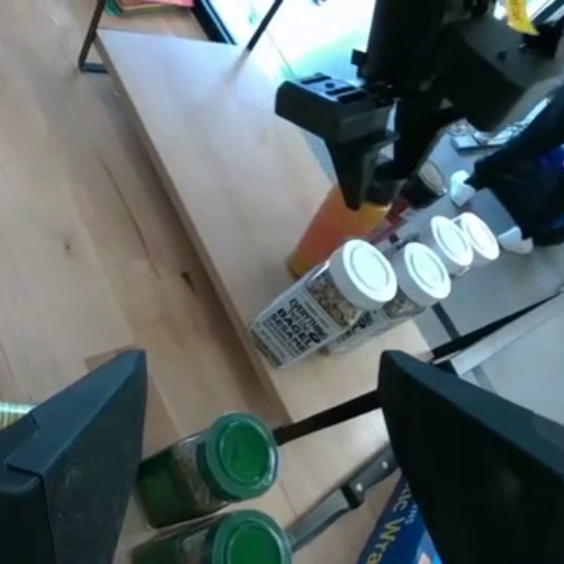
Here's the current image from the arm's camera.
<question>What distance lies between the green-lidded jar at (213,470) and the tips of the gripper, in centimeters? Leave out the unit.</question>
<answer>16.0</answer>
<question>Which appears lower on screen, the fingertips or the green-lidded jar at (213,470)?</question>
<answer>the green-lidded jar at (213,470)</answer>
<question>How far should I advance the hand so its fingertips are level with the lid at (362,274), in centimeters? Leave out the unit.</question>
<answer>19.8</answer>
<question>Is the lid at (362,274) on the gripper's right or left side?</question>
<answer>right</answer>
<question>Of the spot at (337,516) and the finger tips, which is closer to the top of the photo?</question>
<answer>the finger tips</answer>
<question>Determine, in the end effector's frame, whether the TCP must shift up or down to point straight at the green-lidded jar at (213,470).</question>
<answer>down</answer>
